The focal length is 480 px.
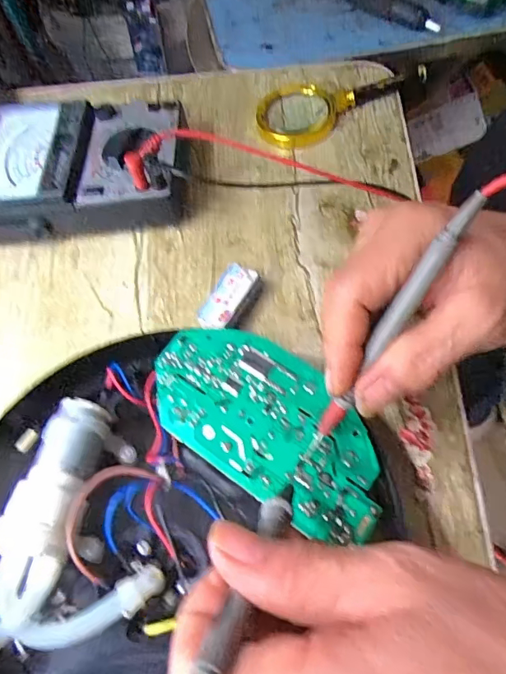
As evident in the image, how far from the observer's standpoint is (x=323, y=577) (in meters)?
0.15

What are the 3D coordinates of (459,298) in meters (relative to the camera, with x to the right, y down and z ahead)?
(0.089, -0.016, 0.206)

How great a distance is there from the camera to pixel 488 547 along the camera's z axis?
0.26m

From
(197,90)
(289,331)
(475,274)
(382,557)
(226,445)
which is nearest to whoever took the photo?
(382,557)

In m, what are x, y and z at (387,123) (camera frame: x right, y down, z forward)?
(0.117, -0.185, 0.415)

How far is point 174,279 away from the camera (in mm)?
360

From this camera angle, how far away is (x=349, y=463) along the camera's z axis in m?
0.25

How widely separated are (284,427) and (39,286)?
0.755 feet

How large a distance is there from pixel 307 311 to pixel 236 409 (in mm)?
102

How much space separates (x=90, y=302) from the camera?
35.8 cm

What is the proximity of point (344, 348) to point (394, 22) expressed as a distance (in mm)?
434

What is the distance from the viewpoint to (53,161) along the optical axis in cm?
37.1

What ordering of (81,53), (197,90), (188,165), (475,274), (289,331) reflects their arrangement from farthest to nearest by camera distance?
(81,53), (197,90), (188,165), (289,331), (475,274)

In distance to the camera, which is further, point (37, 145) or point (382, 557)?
point (37, 145)

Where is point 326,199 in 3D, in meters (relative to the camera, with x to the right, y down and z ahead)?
(0.058, -0.108, 0.378)

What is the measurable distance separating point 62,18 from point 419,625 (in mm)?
930

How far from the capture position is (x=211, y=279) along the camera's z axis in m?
0.36

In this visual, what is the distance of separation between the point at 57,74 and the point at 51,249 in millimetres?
464

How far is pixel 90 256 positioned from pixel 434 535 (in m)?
0.30

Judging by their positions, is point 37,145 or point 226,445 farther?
point 37,145

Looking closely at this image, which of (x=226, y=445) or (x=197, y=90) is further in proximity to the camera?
(x=197, y=90)

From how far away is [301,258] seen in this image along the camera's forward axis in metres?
0.36

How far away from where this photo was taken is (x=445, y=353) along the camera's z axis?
20.6 centimetres
